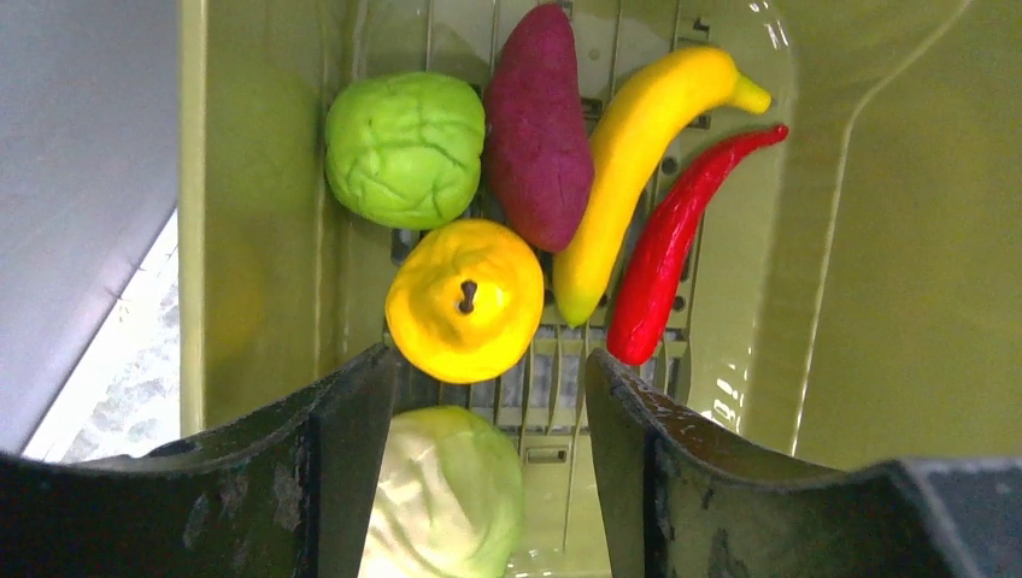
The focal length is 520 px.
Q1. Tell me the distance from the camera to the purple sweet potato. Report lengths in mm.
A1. About 217 millimeters.

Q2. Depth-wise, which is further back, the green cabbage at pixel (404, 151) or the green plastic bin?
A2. The green plastic bin is more distant.

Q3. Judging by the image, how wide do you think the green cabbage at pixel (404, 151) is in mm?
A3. Just about 60 millimeters.

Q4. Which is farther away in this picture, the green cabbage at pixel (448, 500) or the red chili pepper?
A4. That would be the red chili pepper.

